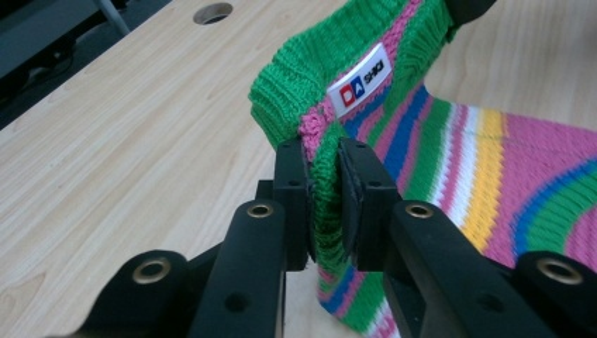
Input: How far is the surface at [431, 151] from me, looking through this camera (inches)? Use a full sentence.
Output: Measured from the camera, the surface at [431, 151] is 7.8 in away.
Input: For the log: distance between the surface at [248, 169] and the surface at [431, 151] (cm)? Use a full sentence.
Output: The Euclidean distance from the surface at [248, 169] to the surface at [431, 151] measures 12.5 cm.
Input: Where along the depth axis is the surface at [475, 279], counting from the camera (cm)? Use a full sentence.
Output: From where the picture was taken, the surface at [475, 279] is about 5.3 cm away.
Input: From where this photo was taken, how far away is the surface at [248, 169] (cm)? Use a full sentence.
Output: Seen from the camera, the surface at [248, 169] lies at a depth of 22.1 cm.
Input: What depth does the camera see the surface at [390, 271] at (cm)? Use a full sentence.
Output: Looking through the camera, the surface at [390, 271] is about 7.9 cm away.
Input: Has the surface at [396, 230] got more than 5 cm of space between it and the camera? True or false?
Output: True.
